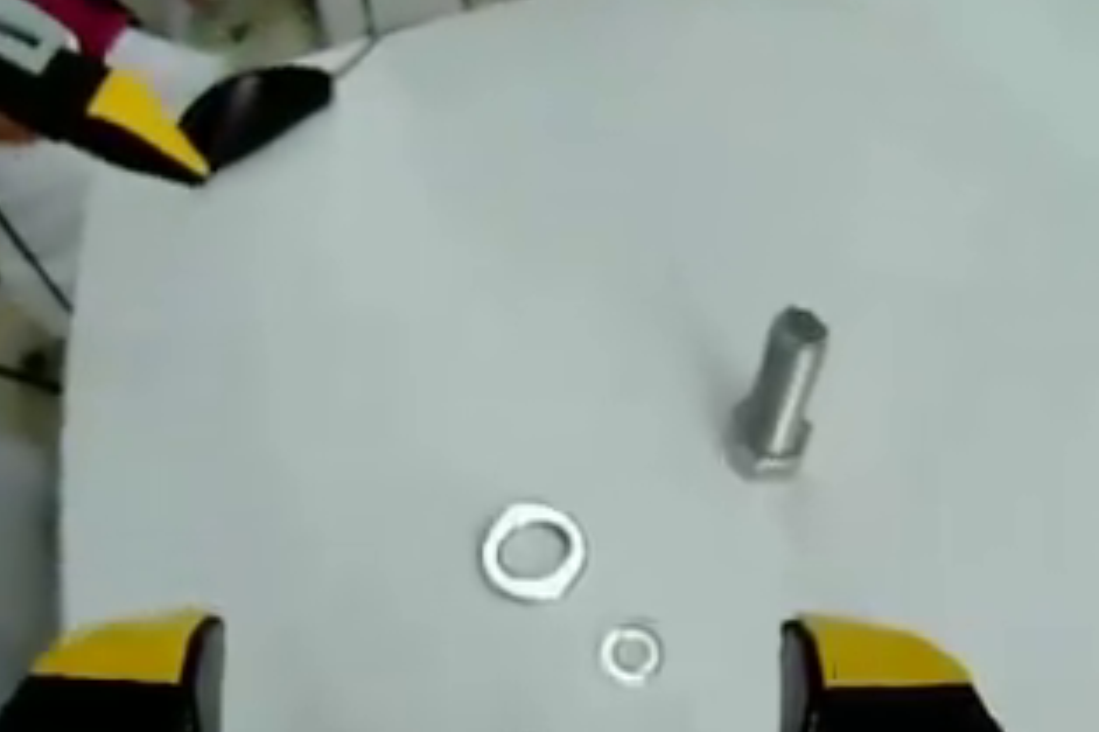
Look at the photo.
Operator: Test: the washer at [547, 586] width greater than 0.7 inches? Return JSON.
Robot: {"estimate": true}
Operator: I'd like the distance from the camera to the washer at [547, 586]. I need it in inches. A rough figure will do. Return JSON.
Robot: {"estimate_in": 9}
